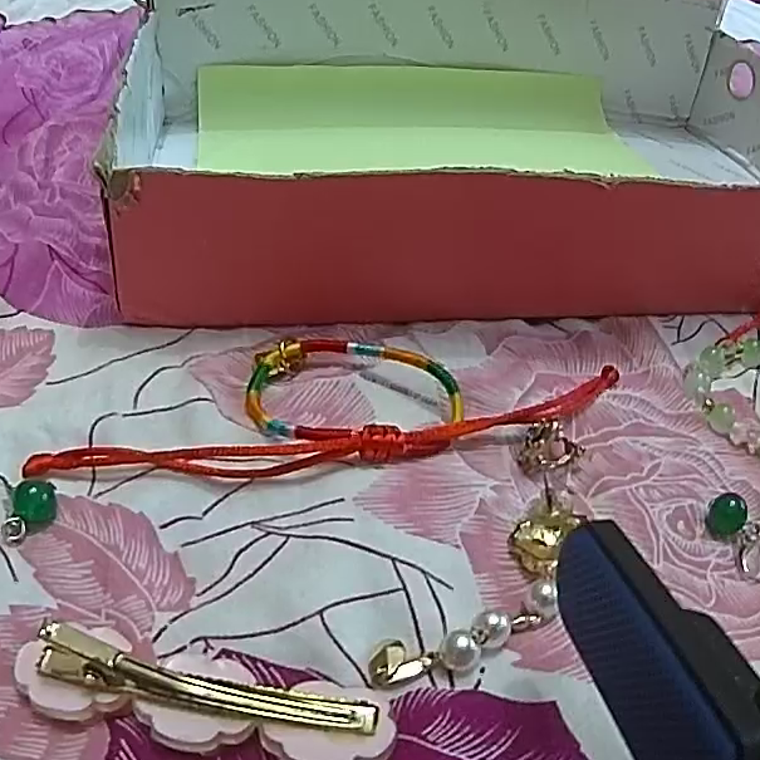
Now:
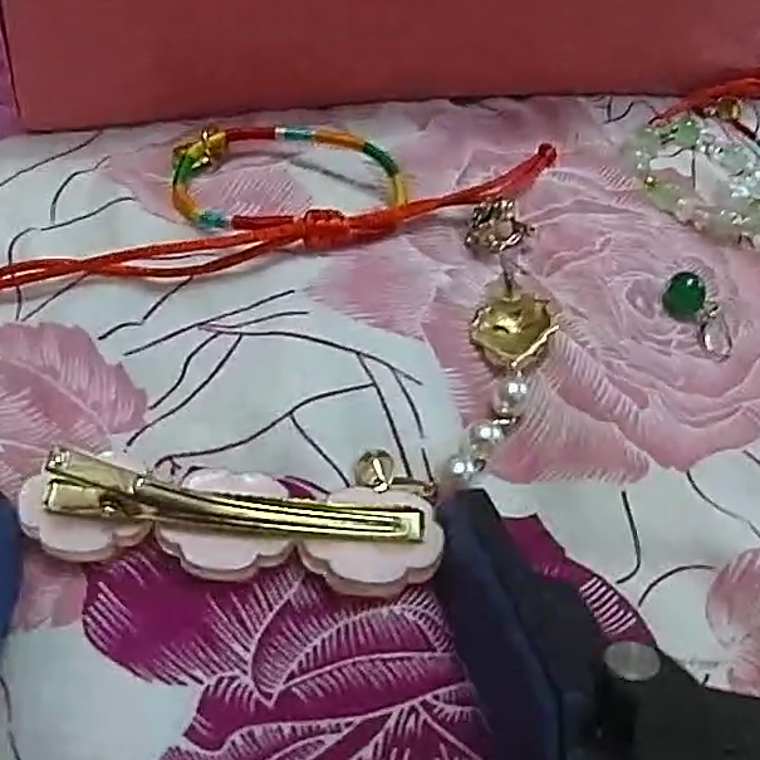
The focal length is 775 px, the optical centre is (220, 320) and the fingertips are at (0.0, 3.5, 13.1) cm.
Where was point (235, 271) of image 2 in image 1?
[293, 477]
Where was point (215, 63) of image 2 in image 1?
[299, 276]
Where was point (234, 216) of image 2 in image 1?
[297, 426]
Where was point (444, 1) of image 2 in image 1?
[518, 228]
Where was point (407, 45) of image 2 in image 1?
[482, 267]
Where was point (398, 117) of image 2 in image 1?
[470, 336]
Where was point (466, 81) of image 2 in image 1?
[540, 300]
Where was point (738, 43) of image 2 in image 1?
out of view
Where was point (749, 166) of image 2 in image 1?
out of view
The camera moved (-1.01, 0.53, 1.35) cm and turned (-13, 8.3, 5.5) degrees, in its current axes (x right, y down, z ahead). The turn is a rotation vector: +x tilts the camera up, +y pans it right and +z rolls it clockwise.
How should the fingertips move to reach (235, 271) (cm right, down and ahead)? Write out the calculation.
Match in image 1: (293, 477)
Lens distortion: small
Without the rotation = (293, 477) rotated by (13, -8.3, -5.5) degrees = (186, 297)
Shift in x = 186 - 235 = -49 px
Pixels from centre = 186 - 220 = -34 px
Depth = (focal length · move right - pixels from centre · move ahead) / shift = (775 · (-1.01) - (-34) · 1.35) / (-49) = (-782.75 - (-45.9)) / (-49) = -736.85 / (-49) = 15.0 cm
Right of the camera = (x - centre x) · depth / focal length = (235 - 220) · 15.0 / 775 = 0.3 cm
Down from the camera = (y - centre y) · depth / focal length = (271 - 320) · 15.0 / 775 = -0.9 cm
Offset = (right, down, depth) - fingertips = (0.3, -0.9, 15.0) - (0.0, 3.5, 13.1) = (0.3, -4.4, 1.9) cm
If I closed now, would that point be between the fingertips? no
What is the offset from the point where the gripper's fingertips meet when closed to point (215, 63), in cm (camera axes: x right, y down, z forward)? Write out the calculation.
Match in image 1: (299, 276)
Lens distortion: small
Without the rotation = (299, 276) rotated by (13, -8.3, -5.5) degrees = (174, 92)
Shift in x = 174 - 215 = -41 px
Pixels from centre = 174 - 220 = -46 px
Depth = (focal length · move right - pixels from centre · move ahead) / shift = (775 · (-1.01) - (-46) · 1.35) / (-41) = (-782.75 - (-62.1)) / (-41) = -720.65 / (-41) = 17.6 cm
Right of the camera ≈ -0.1 cm
Down from the camera ≈ -6.1 cm
Offset = (right, down, depth) - fingertips = (-0.1, -6.1, 17.6) - (0.0, 3.5, 13.1) = (-0.1, -9.6, 4.5) cm
If I closed now, would that point be between the fingertips? no
